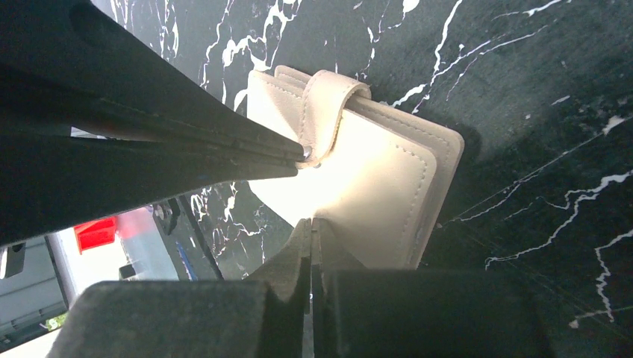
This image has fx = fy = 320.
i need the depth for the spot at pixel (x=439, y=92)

109 mm

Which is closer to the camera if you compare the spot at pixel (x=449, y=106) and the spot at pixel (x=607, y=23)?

The spot at pixel (x=607, y=23)

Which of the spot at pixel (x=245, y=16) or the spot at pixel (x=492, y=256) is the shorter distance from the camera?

The spot at pixel (x=492, y=256)

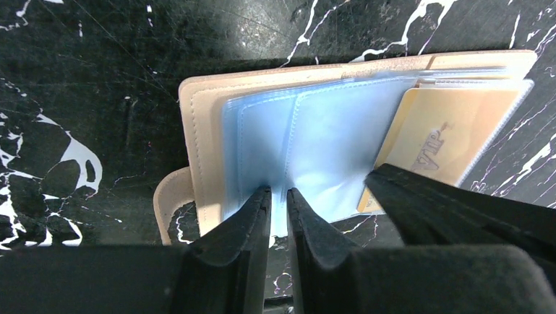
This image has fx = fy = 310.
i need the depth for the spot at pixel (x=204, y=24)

92 mm

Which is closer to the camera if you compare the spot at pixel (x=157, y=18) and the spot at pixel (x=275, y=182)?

The spot at pixel (x=157, y=18)

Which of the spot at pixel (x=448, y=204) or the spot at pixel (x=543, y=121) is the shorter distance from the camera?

The spot at pixel (x=448, y=204)

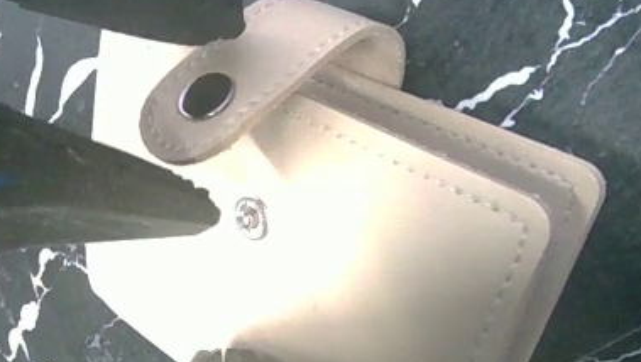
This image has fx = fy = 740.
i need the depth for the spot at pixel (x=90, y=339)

216 mm

